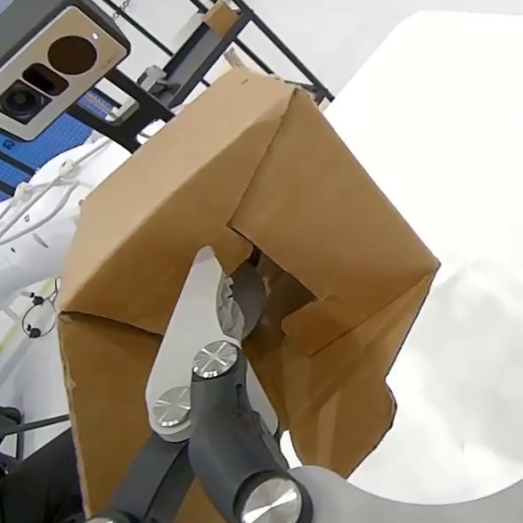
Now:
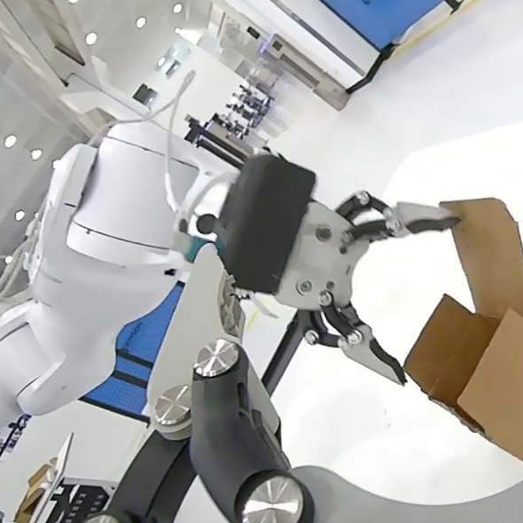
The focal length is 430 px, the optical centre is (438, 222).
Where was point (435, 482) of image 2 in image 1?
[412, 425]
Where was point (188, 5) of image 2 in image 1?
out of view
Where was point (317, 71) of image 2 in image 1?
out of view
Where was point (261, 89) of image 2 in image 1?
out of view
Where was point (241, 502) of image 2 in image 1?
on the gripper
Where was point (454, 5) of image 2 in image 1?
out of view
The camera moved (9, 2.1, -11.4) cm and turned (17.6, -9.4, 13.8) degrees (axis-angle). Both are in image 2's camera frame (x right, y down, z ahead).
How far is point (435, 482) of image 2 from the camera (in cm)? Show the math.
Same point in image 1: (412, 425)
Lens distortion: small
Corrected for the turn = (412, 425) rotated by (-17.6, 9.4, -13.8) degrees = (565, 616)
Shift in y = 616 − 482 = 134 px
Pixels from centre = 616 − 222 = 394 px
Depth = (focal length × move down − pixels from centre × move ahead) ÷ shift = (430 × 2.1 − 394 × (-11.4)) ÷ 134 = (903 − (-4491.6)) ÷ 134 = 5394.6 ÷ 134 = 40.3 cm
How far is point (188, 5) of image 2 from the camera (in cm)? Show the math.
Same point in image 1: out of view, so can't triangulate
Estimated depth ≈ 485.7 cm
